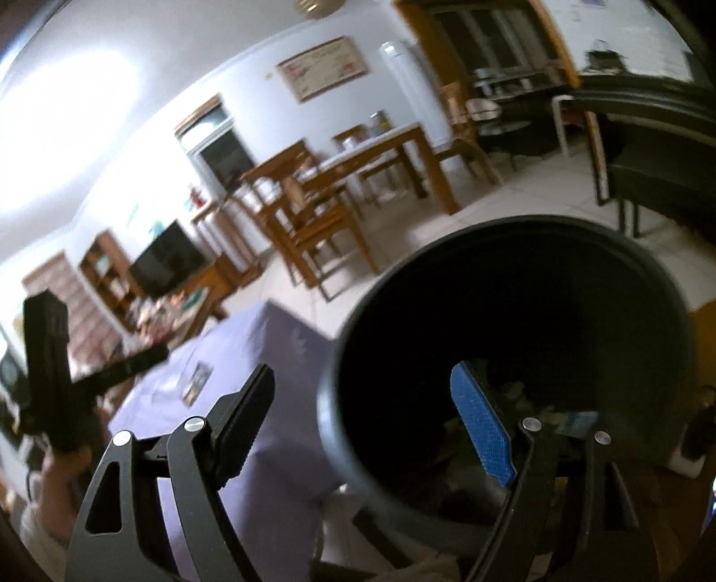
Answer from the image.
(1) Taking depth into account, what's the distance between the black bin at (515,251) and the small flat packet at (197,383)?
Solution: 0.41 metres.
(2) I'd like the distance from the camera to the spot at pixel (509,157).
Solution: 2.43 metres.
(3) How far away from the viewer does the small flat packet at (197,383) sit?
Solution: 0.32 metres.
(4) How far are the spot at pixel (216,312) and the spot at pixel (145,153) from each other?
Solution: 2.66 metres.
